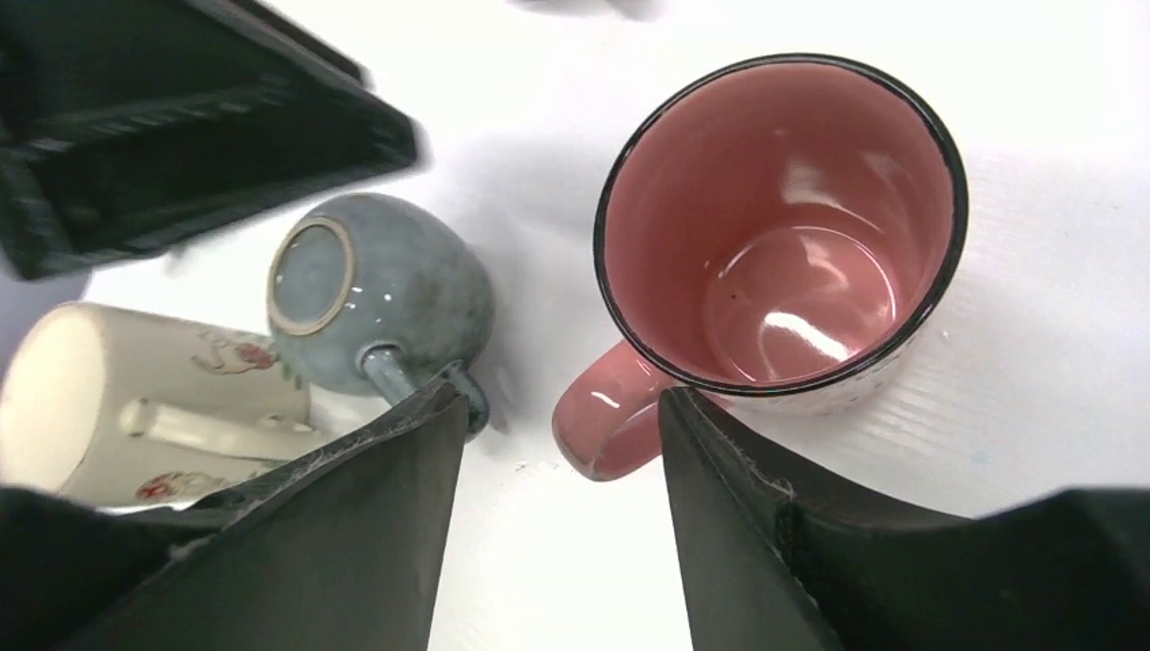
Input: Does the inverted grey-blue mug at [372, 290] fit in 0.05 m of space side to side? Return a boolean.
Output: False
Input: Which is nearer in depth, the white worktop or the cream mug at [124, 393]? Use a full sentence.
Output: The nearer to the camera, of the white worktop and the cream mug at [124, 393], is the white worktop.
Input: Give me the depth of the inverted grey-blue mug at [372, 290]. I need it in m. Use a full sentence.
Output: Along the camera's viewing axis, the inverted grey-blue mug at [372, 290] is 0.240 m out.
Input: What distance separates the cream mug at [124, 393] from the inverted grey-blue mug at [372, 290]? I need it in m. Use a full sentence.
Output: The Euclidean distance from the cream mug at [124, 393] to the inverted grey-blue mug at [372, 290] measures 0.135 m.
